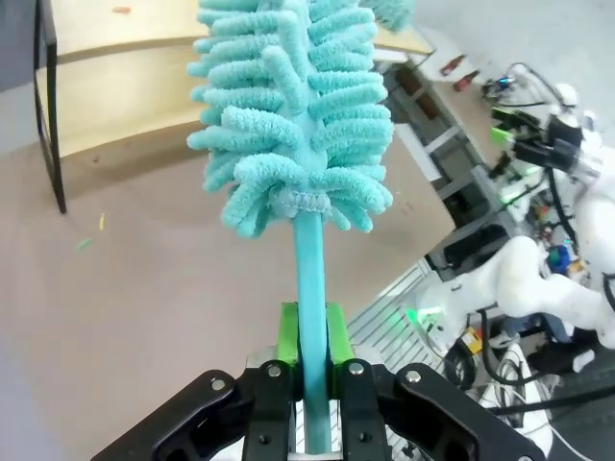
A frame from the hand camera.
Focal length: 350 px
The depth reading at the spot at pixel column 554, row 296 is 737 mm.
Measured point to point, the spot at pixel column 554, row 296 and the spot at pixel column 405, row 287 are 469 mm apart.
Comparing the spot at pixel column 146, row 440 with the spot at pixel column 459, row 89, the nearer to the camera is the spot at pixel column 146, row 440.
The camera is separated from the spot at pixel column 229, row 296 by 617 mm.
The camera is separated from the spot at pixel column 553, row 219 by 2179 mm.
